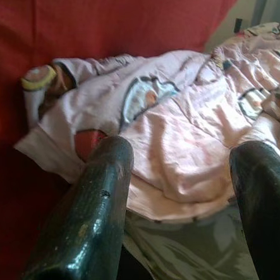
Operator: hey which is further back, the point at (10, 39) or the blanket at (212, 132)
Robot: blanket at (212, 132)
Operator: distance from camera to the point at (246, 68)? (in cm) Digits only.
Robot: 71.7
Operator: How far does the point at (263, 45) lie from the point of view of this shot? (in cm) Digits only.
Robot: 94.6
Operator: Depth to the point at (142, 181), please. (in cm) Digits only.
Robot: 37.2
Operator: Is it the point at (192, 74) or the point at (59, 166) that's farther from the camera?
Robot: point at (192, 74)
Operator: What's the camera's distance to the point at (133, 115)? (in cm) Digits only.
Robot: 44.1
